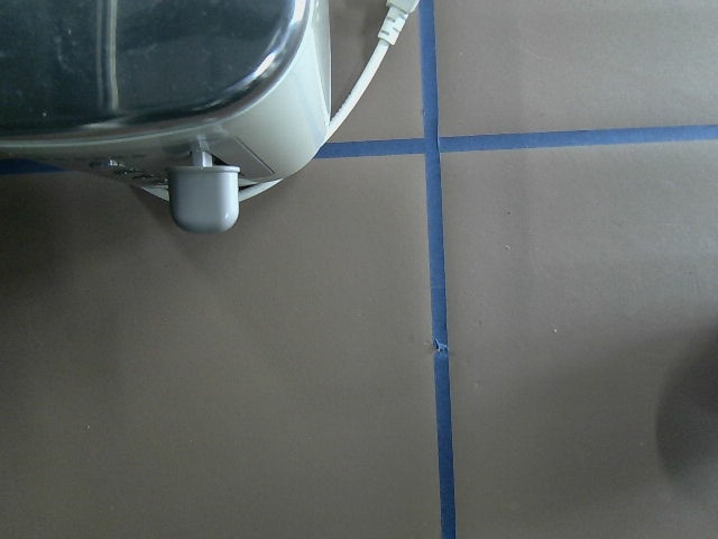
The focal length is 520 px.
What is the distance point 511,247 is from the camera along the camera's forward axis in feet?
1.13

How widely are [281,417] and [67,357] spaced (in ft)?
0.47

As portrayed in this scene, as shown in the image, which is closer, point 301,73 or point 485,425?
point 301,73

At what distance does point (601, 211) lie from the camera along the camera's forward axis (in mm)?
345

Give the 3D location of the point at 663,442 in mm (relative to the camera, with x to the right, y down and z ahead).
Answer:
(206, 116, 353)

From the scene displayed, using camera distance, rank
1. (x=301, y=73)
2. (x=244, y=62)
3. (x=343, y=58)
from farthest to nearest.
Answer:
(x=343, y=58) → (x=301, y=73) → (x=244, y=62)

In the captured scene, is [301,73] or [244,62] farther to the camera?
[301,73]

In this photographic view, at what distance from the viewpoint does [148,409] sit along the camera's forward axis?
34.4 cm

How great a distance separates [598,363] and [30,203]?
1.270 feet

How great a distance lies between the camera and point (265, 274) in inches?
13.46

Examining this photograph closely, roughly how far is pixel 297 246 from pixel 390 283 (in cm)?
6.6

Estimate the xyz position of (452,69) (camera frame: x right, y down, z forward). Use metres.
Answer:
(0.060, -0.132, 0.338)

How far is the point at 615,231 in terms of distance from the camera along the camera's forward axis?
1.134 ft

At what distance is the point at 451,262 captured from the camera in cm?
34.5

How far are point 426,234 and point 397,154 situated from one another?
5.5 centimetres

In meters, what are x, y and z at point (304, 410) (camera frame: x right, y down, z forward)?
(-0.036, 0.092, 0.347)

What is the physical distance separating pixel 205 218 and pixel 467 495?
26.3cm

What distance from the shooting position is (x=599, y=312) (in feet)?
1.14

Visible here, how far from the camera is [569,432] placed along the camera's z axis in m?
0.35

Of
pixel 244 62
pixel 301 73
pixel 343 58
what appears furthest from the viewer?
pixel 343 58

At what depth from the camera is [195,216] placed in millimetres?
204

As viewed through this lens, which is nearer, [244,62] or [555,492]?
[244,62]

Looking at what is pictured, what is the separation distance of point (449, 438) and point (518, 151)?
0.642 ft
